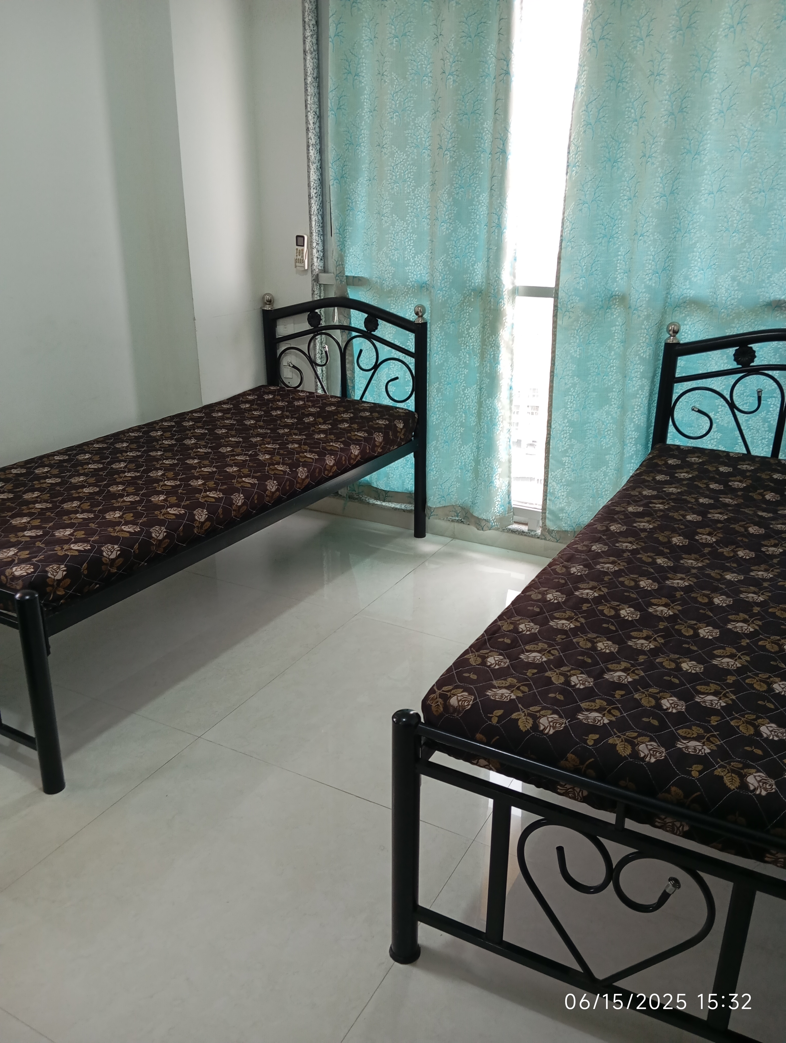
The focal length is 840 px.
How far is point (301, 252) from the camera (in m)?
3.481
